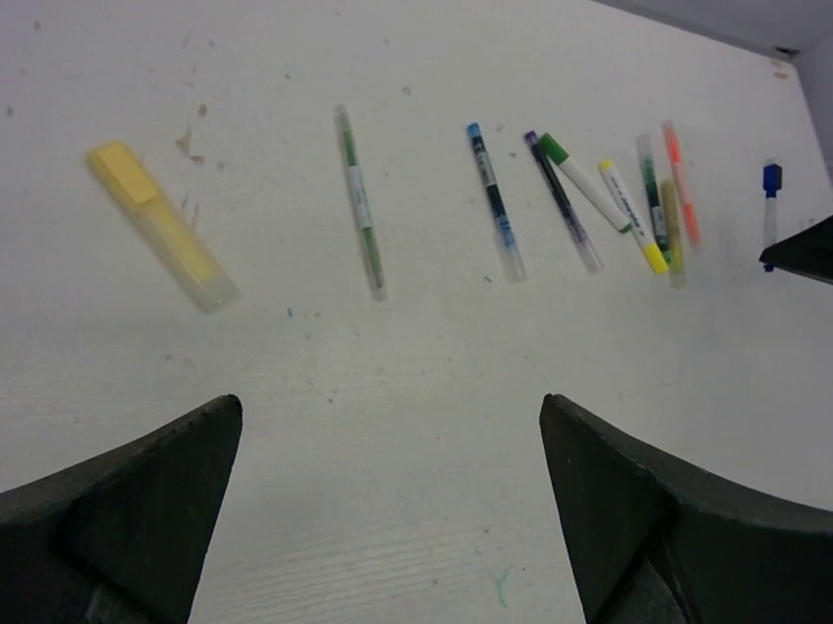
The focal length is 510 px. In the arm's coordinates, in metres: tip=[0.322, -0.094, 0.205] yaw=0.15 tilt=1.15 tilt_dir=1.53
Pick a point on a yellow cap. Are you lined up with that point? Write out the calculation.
Yellow cap: at (652, 252)
Where the gripper would land if it went straight down: (284, 430)
Error right in the picture ≈ 0.335 m
Error up in the picture ≈ 0.174 m
Picture right, in the arm's axes = (cos(yaw), sin(yaw)) = (cos(0.15), sin(0.15)) = (0.989, 0.149)
Picture up, in the arm's axes = (-sin(yaw), cos(yaw)) = (-0.149, 0.989)
Move = error right × picture right + error up × picture up = 0.335 × (0.989, 0.149) + 0.174 × (-0.149, 0.989) = (0.305, 0.222) m
New position = tip + move = (0.322, -0.094) + (0.305, 0.222) = (0.627, 0.128) m
Distance to move = √(0.305² + 0.222²) = 0.377 m
Lined up (within 0.02 m)? 0.377 ≥ 0.02, so no
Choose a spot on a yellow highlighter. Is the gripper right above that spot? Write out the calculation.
Yellow highlighter: at (184, 254)
Where the gripper would land if it went straight down: (284, 430)
Error right in the picture ≈ -0.070 m
Error up in the picture ≈ 0.105 m
Picture right, in the arm's axes = (cos(yaw), sin(yaw)) = (cos(0.15), sin(0.15)) = (0.989, 0.149)
Picture up, in the arm's axes = (-sin(yaw), cos(yaw)) = (-0.149, 0.989)
Move = error right × picture right + error up × picture up = -0.070 × (0.989, 0.149) + 0.105 × (-0.149, 0.989) = (-0.085, 0.093) m
New position = tip + move = (0.322, -0.094) + (-0.085, 0.093) = (0.237, -0.001) m
Distance to move = √((-0.085)² + 0.093²) = 0.126 m
Lined up (within 0.02 m)? 0.126 ≥ 0.02, so no
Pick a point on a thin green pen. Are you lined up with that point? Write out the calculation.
Thin green pen: at (345, 130)
Where the gripper would land if it went straight down: (284, 430)
Error right in the picture ≈ 0.027 m
Error up in the picture ≈ 0.221 m
Picture right, in the arm's axes = (cos(yaw), sin(yaw)) = (cos(0.15), sin(0.15)) = (0.989, 0.149)
Picture up, in the arm's axes = (-sin(yaw), cos(yaw)) = (-0.149, 0.989)
Move = error right × picture right + error up × picture up = 0.027 × (0.989, 0.149) + 0.221 × (-0.149, 0.989) = (-0.006, 0.223) m
New position = tip + move = (0.322, -0.094) + (-0.006, 0.223) = (0.316, 0.129) m
Distance to move = √((-0.006)² + 0.223²) = 0.223 m
Lined up (within 0.02 m)? 0.223 ≥ 0.02, so no
